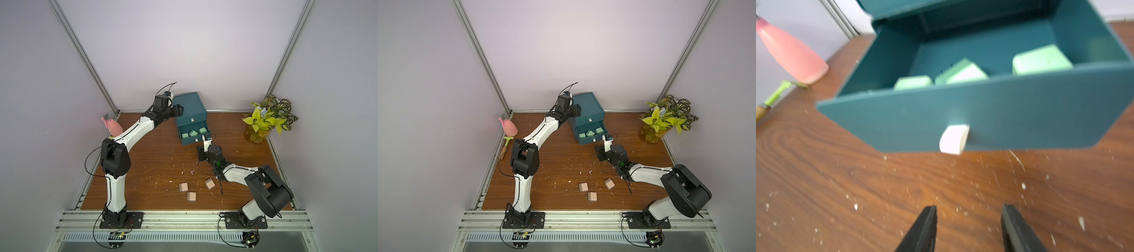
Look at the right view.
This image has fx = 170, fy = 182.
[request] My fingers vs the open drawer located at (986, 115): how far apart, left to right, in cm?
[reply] Right: 1.5 centimeters
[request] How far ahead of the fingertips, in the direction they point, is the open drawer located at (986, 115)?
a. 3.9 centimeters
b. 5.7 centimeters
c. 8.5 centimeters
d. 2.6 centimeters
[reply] d
